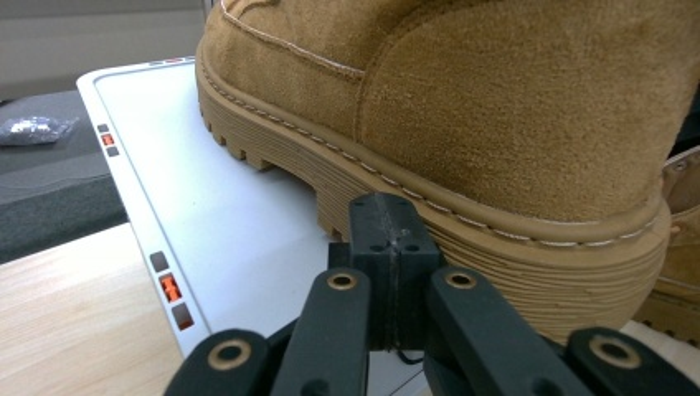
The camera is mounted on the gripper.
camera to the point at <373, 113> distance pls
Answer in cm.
approx. 13.5 cm
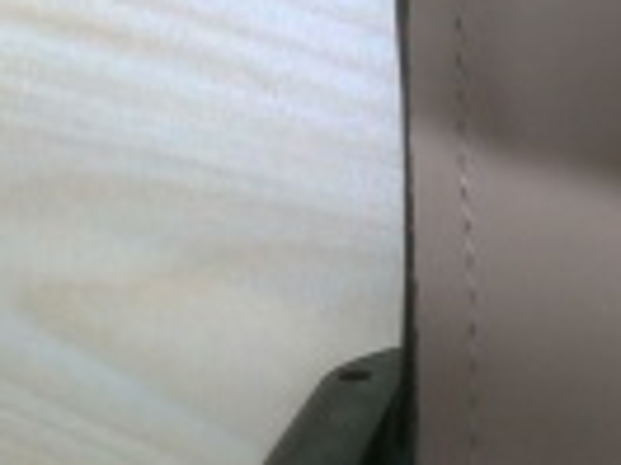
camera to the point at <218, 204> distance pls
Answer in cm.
approx. 19.4 cm
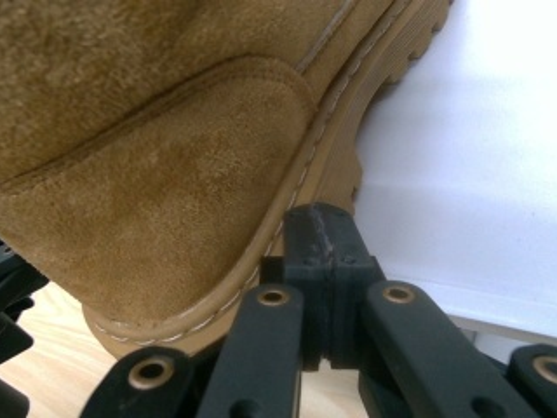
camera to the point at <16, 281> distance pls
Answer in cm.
approx. 13.9 cm
